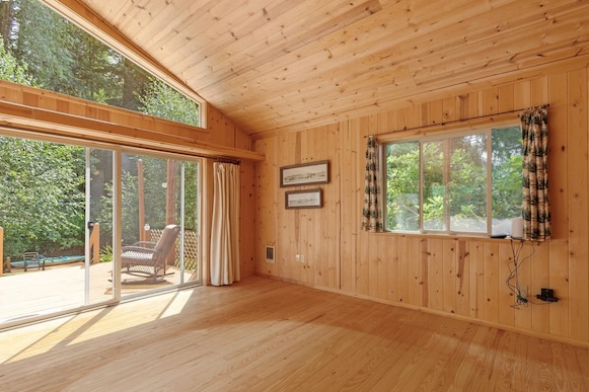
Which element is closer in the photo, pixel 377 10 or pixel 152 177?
pixel 377 10

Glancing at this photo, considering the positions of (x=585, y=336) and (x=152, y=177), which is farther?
(x=152, y=177)

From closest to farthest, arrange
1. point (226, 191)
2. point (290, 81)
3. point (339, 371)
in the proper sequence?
point (339, 371) → point (290, 81) → point (226, 191)

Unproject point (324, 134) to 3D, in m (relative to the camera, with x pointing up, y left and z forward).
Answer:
(0.89, -0.44, 4.21)

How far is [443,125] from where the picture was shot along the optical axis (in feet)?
10.3

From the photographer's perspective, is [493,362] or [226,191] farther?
[226,191]

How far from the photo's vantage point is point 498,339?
8.37ft

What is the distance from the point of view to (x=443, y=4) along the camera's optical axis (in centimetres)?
225

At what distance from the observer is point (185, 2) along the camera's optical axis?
281cm

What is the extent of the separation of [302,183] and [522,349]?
3.10 meters

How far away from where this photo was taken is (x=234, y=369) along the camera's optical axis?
6.77 feet

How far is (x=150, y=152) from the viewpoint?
12.8ft

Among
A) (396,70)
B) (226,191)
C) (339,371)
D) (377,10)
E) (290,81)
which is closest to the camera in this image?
(339,371)

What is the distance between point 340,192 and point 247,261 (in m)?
2.13

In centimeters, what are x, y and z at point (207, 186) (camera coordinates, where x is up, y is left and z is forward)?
(14, 136, 450)

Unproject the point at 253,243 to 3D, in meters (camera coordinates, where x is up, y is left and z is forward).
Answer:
(-0.86, 0.73, 5.13)

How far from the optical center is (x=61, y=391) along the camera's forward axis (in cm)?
182

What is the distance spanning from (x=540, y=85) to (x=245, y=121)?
12.0 feet

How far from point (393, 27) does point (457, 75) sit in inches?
34.0

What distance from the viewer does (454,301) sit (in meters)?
3.06

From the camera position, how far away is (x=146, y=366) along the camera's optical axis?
2116 millimetres

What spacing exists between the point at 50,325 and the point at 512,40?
16.5ft

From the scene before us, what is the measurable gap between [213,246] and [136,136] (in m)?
1.98
